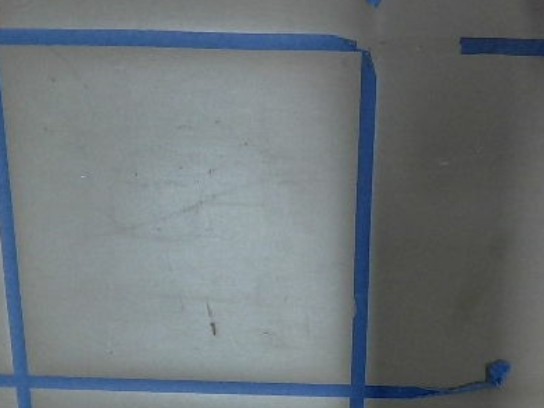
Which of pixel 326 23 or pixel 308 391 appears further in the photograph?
pixel 308 391

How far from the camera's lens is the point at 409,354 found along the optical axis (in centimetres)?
44.6

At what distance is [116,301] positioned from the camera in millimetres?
463

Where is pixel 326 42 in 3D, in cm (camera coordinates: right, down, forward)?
(3.4, -10.1, 40.6)

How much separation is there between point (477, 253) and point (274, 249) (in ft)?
0.449

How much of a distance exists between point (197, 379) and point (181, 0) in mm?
257

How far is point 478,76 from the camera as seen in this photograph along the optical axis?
15.69 inches

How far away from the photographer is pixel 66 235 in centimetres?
45.6

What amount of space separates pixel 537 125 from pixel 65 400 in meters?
0.382

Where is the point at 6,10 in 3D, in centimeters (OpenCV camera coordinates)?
(-16.5, -12.1, 42.7)

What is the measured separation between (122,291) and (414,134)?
226 millimetres

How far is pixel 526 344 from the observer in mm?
433

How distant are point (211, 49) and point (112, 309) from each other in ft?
0.629

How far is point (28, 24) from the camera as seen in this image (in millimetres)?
427

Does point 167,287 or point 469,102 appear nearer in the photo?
point 469,102

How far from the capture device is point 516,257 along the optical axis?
421 millimetres

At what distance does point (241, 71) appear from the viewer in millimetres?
417

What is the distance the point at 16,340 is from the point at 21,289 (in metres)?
0.039

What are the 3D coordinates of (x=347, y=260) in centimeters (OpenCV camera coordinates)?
(5.1, 3.8, 43.6)

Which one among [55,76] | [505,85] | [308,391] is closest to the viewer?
[505,85]

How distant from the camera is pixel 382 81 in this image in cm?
40.7

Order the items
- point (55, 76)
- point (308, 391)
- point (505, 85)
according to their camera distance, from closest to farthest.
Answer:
point (505, 85)
point (55, 76)
point (308, 391)

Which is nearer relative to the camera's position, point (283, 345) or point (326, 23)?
point (326, 23)
